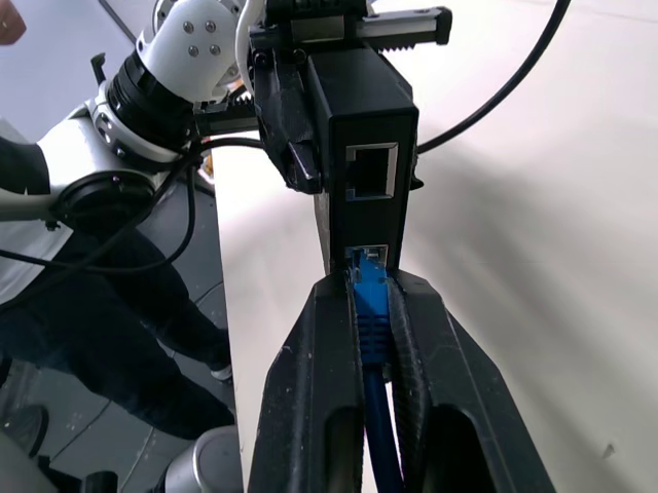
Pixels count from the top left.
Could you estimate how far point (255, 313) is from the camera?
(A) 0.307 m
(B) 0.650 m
A
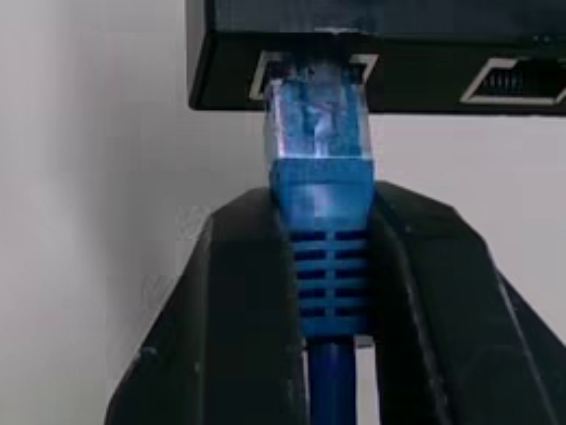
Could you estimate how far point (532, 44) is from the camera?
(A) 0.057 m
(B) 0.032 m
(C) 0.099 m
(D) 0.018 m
C
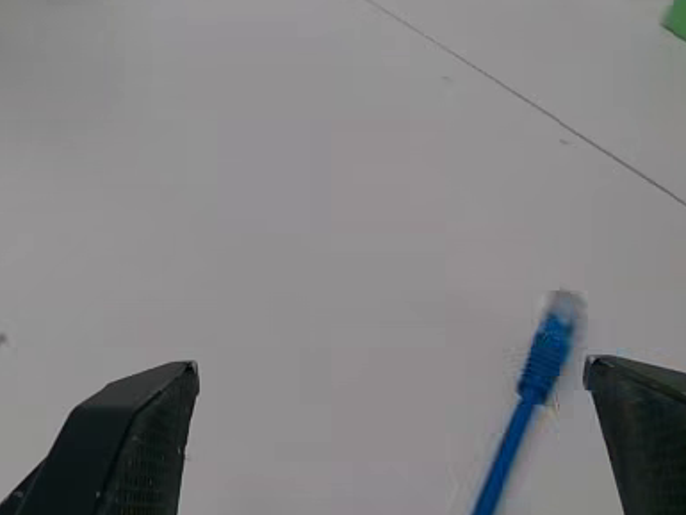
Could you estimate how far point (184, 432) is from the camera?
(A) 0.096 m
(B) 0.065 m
A
